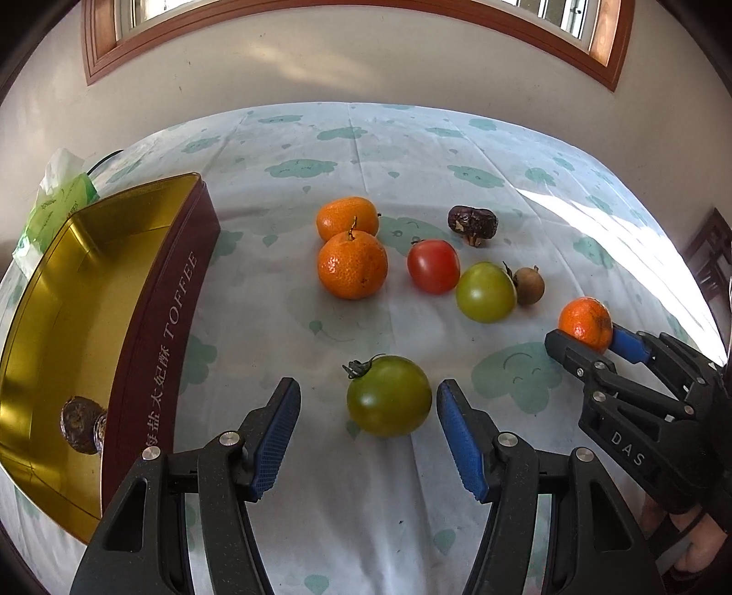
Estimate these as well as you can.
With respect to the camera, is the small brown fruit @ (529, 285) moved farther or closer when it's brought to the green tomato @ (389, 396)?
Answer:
closer
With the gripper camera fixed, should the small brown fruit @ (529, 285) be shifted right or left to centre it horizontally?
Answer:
left
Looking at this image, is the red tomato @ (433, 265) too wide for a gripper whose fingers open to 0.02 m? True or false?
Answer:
true
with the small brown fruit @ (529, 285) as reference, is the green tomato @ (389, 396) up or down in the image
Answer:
down
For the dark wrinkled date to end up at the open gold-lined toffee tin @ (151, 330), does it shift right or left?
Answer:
left
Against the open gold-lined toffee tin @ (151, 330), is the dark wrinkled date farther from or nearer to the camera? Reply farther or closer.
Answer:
farther
